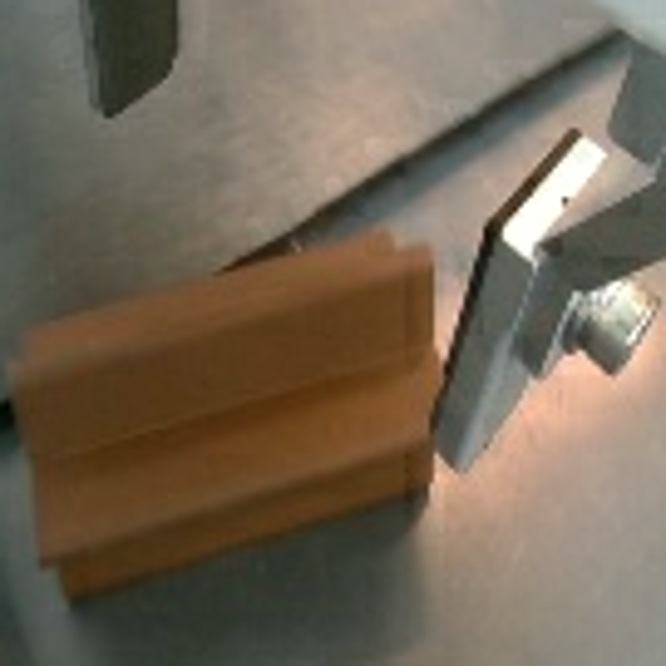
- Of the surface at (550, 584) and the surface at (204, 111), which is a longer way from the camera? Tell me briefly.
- The surface at (204, 111) is the farther one.
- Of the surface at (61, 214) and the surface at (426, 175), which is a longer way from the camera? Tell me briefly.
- The surface at (426, 175) is the farther one.
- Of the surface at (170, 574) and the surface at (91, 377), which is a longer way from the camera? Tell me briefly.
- The surface at (170, 574) is the farther one.
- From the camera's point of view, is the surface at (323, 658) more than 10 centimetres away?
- yes
